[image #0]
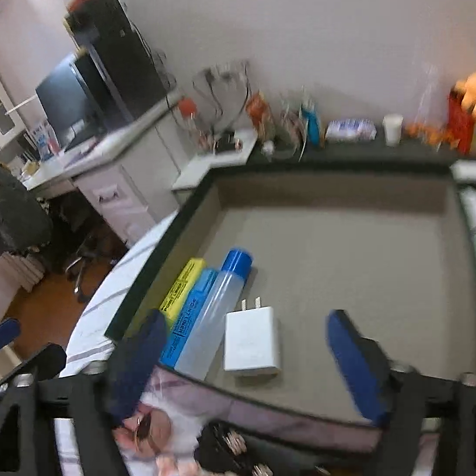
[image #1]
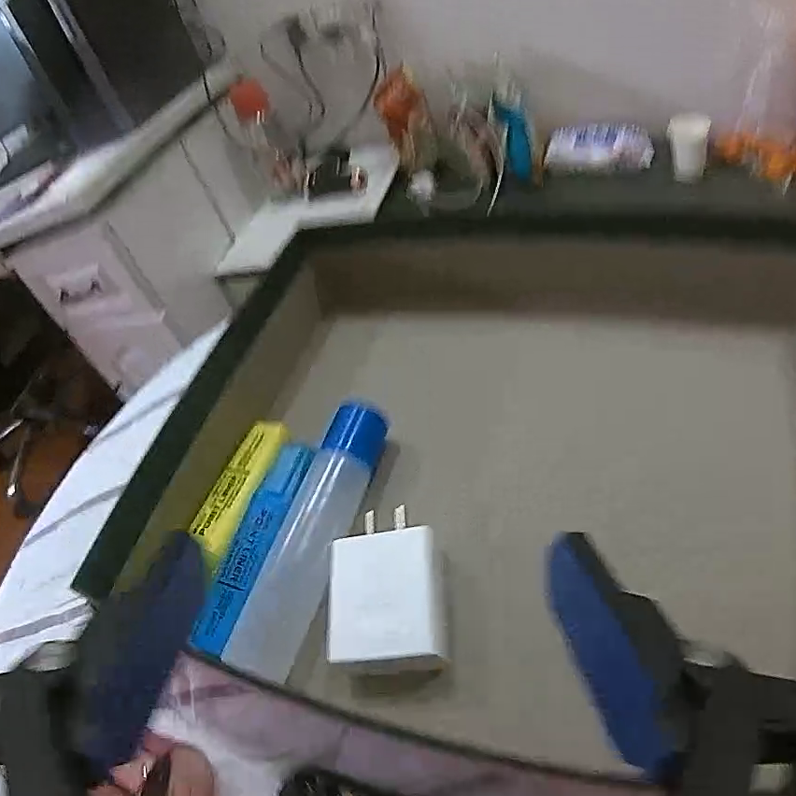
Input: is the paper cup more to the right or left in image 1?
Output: right
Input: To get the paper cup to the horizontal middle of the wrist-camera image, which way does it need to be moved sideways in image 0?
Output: left
